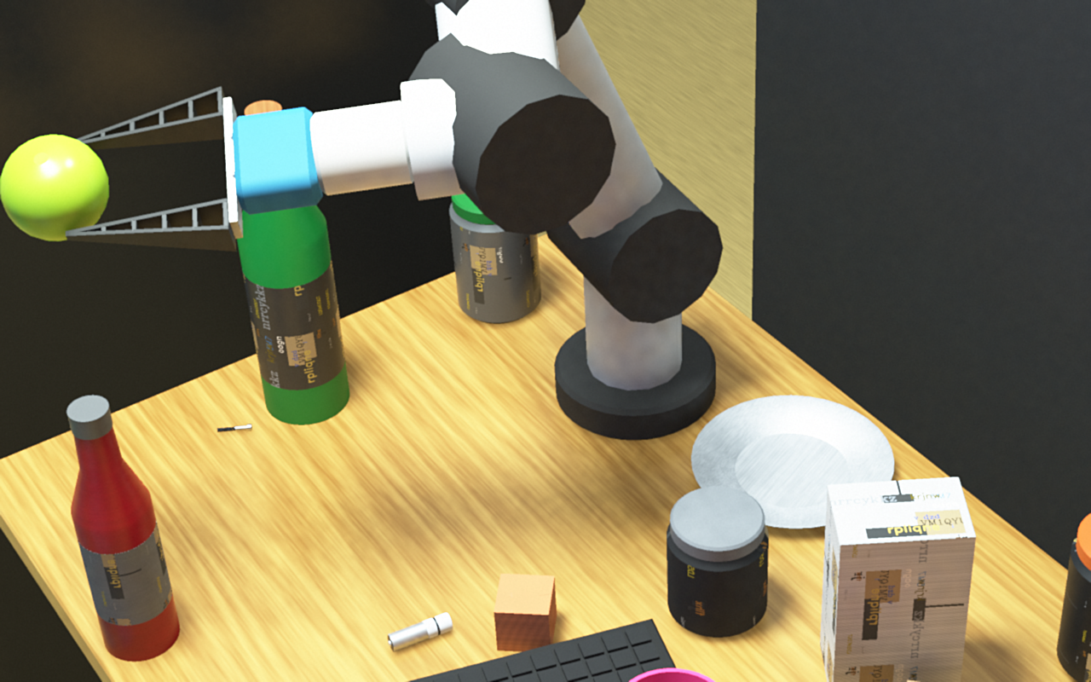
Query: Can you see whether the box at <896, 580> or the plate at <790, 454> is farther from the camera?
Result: the plate
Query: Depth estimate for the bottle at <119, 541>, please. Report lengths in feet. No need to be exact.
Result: 5 ft
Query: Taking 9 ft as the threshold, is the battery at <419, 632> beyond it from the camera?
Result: no
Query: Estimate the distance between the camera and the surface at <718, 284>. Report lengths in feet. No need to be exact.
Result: 12 ft
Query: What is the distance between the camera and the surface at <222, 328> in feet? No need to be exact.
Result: 7 ft
